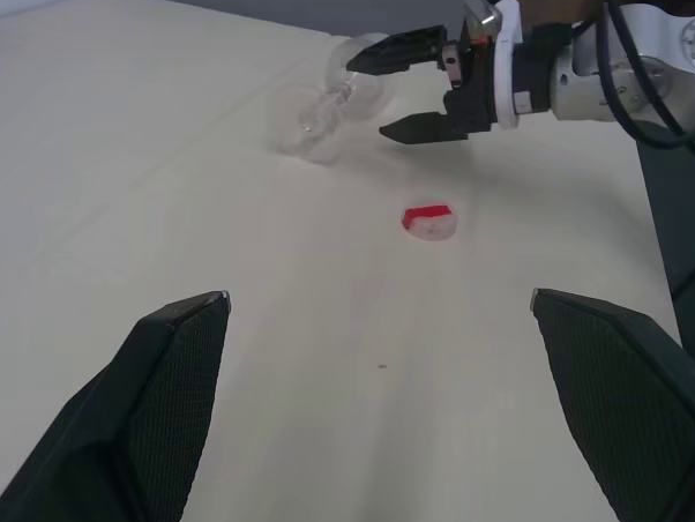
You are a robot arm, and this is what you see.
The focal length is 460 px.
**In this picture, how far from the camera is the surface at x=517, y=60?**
Roughly 30.6 centimetres from the viewpoint.

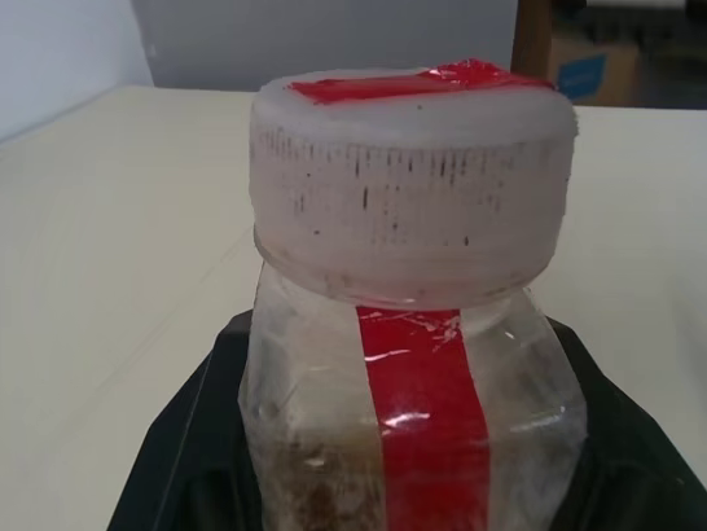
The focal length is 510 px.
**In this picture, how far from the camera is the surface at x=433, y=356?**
Roughly 6.0 centimetres from the viewpoint.

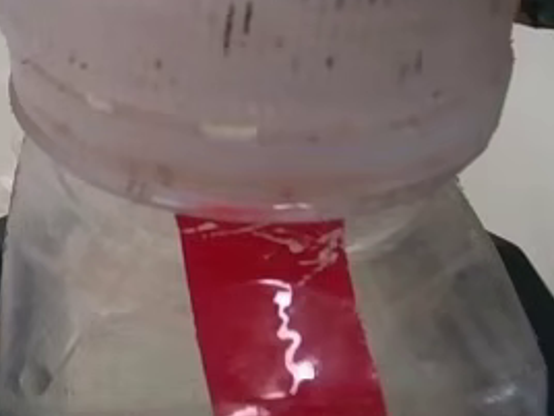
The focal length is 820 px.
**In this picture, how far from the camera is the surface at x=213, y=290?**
Roughly 6.0 centimetres from the viewpoint.

